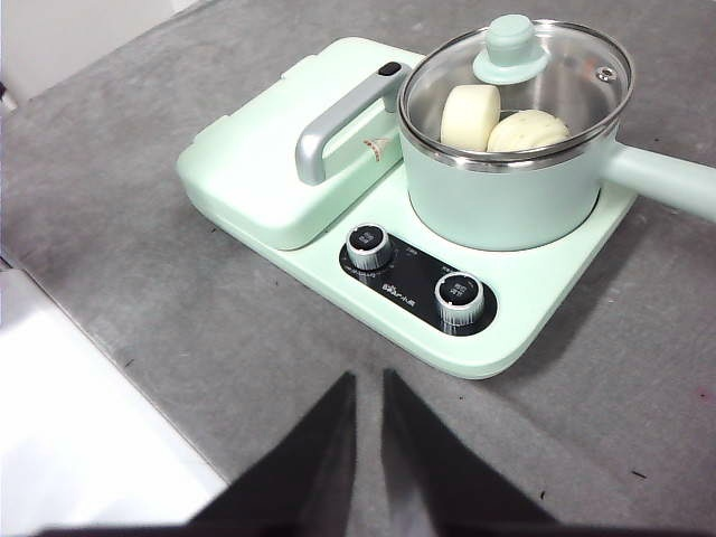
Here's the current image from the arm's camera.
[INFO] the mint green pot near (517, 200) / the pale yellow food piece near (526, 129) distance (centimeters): 5.8
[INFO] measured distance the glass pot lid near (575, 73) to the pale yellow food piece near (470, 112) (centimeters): 7.5
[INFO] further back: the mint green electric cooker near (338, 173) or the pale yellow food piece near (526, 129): mint green electric cooker
